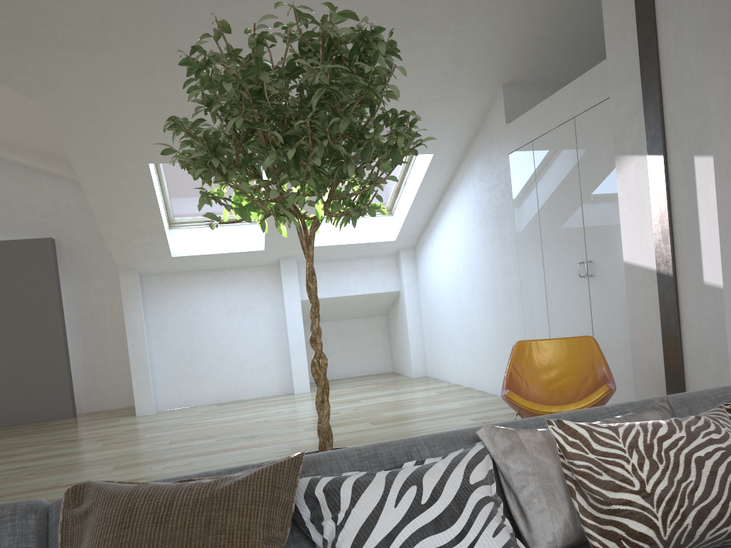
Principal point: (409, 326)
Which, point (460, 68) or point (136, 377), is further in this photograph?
point (136, 377)

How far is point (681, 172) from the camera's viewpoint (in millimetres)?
3394

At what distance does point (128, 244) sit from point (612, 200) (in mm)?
5118

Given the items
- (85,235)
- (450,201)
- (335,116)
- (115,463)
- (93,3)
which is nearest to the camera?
(335,116)

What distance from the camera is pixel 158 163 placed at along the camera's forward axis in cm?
623

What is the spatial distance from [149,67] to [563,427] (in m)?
4.34

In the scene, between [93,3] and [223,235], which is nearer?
[93,3]

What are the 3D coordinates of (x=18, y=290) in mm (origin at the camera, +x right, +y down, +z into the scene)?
(-4741, -443, 7693)

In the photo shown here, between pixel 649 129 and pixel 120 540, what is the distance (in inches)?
132

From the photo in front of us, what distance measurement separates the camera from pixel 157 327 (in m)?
7.65

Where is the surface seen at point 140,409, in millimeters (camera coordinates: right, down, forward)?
(-3158, 973, 7456)

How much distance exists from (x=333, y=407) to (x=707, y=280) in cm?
423

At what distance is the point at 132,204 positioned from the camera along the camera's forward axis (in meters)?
6.17

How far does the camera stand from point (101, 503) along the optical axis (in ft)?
4.62

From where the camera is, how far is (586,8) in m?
4.91

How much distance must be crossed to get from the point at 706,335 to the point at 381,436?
2582 millimetres

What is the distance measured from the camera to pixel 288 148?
1773 millimetres

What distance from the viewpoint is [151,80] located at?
4.72 m

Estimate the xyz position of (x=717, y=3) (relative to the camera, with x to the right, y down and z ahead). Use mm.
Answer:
(1540, -1612, 3164)

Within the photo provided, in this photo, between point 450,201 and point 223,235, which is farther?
point 223,235

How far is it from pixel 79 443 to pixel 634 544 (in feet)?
19.5

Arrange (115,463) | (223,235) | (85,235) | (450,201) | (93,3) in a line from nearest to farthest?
(93,3)
(115,463)
(450,201)
(223,235)
(85,235)

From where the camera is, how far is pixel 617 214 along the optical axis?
166 inches
